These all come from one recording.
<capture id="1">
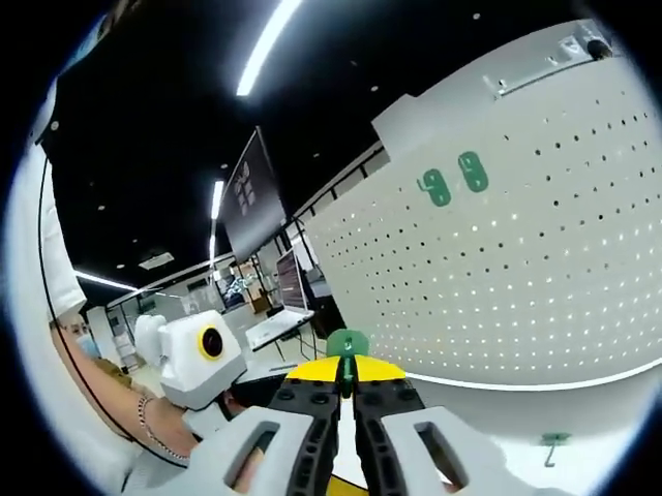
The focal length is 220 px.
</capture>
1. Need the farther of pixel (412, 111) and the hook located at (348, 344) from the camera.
Pixel (412, 111)
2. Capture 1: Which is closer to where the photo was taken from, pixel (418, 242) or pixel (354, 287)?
Pixel (418, 242)
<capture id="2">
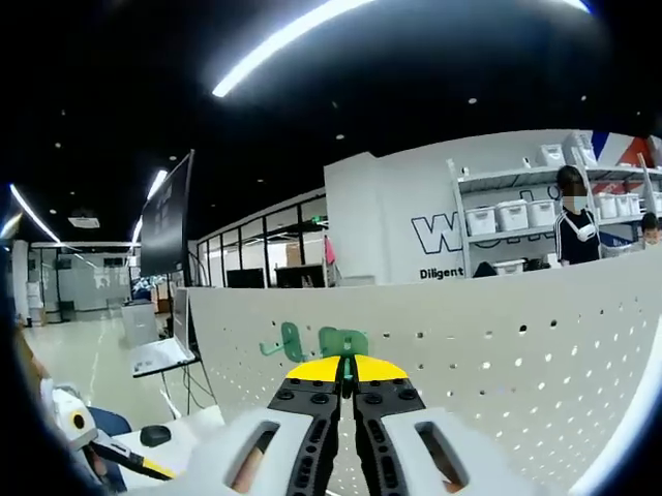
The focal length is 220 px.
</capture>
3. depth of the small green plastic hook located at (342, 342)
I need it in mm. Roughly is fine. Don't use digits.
One hundred twenty-three millimetres
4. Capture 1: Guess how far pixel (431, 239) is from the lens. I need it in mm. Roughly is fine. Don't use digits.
Two hundred sixty-four millimetres
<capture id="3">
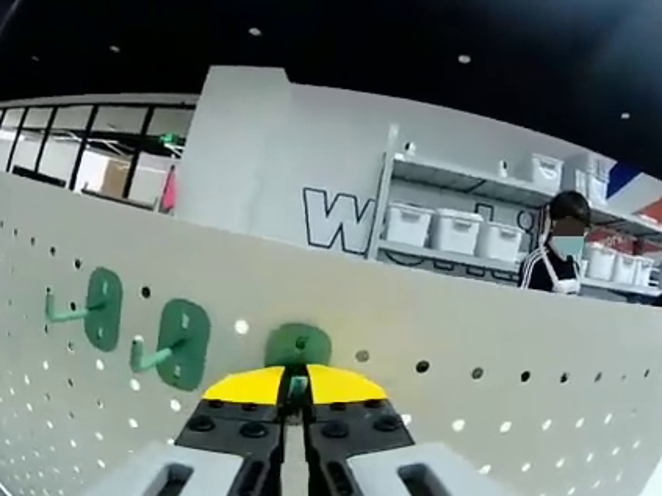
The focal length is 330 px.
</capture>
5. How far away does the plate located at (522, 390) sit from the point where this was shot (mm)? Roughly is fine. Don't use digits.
One hundred twenty-five millimetres
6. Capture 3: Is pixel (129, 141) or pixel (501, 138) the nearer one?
Pixel (501, 138)
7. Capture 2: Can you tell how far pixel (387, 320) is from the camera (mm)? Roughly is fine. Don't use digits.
One hundred fifty-eight millimetres
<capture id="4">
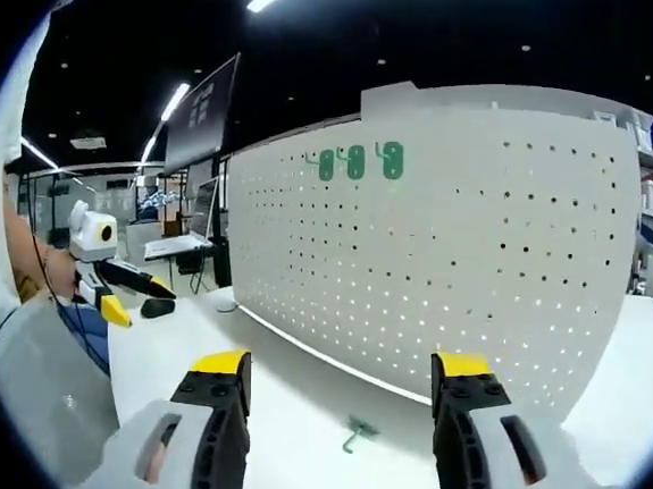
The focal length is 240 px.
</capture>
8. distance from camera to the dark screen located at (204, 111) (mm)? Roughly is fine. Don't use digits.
Six hundred seventy-eight millimetres
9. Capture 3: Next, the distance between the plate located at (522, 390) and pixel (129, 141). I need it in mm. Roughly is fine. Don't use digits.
Four thousand one hundred eighty-three millimetres
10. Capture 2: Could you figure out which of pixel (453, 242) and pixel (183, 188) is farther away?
Pixel (453, 242)
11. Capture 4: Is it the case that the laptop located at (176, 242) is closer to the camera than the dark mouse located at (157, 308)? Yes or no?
No
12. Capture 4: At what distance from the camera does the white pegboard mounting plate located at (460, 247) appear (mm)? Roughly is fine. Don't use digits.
Two hundred twenty-two millimetres
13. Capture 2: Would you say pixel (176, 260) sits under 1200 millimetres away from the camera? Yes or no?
Yes
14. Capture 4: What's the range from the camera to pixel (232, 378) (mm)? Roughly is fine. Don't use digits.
Seventy-five millimetres
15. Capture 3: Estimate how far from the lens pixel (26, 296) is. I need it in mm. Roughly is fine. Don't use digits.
One hundred forty-five millimetres
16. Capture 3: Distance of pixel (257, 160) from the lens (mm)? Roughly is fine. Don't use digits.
Two thousand five hundred sixty-eight millimetres
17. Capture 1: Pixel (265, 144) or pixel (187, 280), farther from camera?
Pixel (187, 280)
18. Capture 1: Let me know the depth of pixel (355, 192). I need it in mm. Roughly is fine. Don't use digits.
Three hundred thirty-five millimetres
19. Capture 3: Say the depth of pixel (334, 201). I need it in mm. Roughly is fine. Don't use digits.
Two thousand six hundred fifty millimetres
